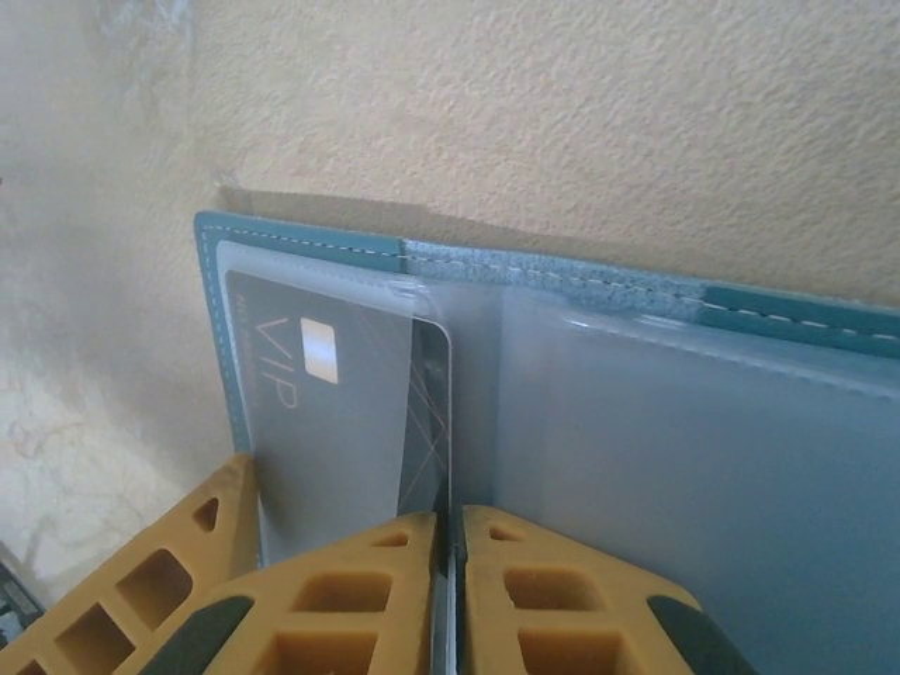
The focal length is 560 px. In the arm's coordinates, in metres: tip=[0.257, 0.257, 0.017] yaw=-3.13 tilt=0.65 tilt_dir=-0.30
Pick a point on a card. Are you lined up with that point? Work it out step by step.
Card: at (352, 408)
Going straight down, the gripper lands at: (474, 513)
Offset right in the picture ~ -0.021 m
Offset up in the picture ~ 0.018 m
Picture right, in the arm's axes = (cos(yaw), sin(yaw)) = (cos(-3.13), sin(-3.13)) = (-1.000, -0.012)
Picture up, in the arm's axes = (-sin(yaw), cos(yaw)) = (0.012, -1.000)
Move = offset right * picture right + offset up * picture up = -0.021 * (-1.000, -0.012) + 0.018 * (0.012, -1.000) = (0.021, -0.018) m
New position = tip + move = (0.257, 0.257) + (0.021, -0.018) = (0.278, 0.239) m
Length of the move = sqrt(0.021**2 + (-0.018)**2) = 0.028 m
Lined up (within 0.02 m)? 0.028 >= 0.02, so no
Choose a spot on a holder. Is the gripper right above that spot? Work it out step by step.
Holder: at (675, 464)
Going straight down, the gripper lands at: (474, 513)
Offset right in the picture ~ 0.033 m
Offset up in the picture ~ 0.024 m
Picture right, in the arm's axes = (cos(yaw), sin(yaw)) = (cos(-3.13), sin(-3.13)) = (-1.000, -0.012)
Picture up, in the arm's axes = (-sin(yaw), cos(yaw)) = (0.012, -1.000)
Move = offset right * picture right + offset up * picture up = 0.033 * (-1.000, -0.012) + 0.024 * (0.012, -1.000) = (-0.033, -0.024) m
New position = tip + move = (0.257, 0.257) + (-0.033, -0.024) = (0.224, 0.233) m
Length of the move = sqrt((-0.033)**2 + (-0.024)**2) = 0.041 m
Lined up (within 0.02 m)? 0.041 >= 0.02, so no
